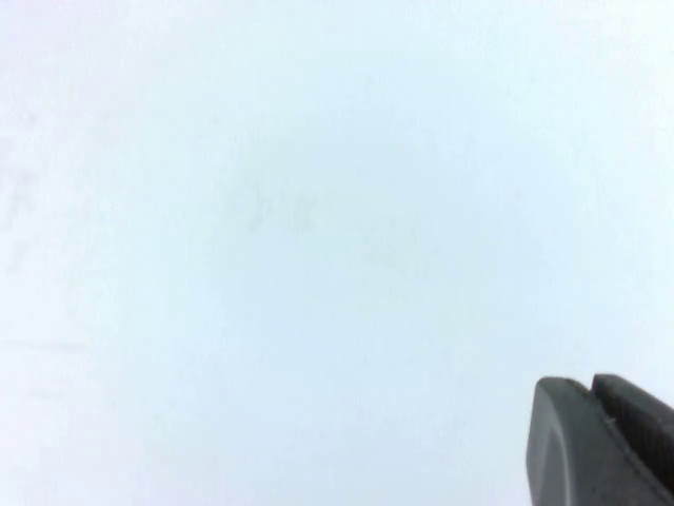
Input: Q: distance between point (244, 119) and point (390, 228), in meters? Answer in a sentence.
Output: The straight-line distance between point (244, 119) and point (390, 228) is 0.088 m.
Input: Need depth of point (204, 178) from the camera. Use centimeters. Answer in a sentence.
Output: From the viewpoint of this photo, point (204, 178) is 31.1 cm away.
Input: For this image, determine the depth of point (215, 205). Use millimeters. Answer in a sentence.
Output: Along the camera's viewing axis, point (215, 205) is 310 mm out.
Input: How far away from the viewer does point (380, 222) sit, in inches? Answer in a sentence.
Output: The range from the camera to point (380, 222) is 12.1 in.
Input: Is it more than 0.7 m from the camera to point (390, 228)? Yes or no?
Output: No.
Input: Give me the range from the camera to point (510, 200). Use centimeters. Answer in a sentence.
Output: From the viewpoint of this photo, point (510, 200) is 30.7 cm away.
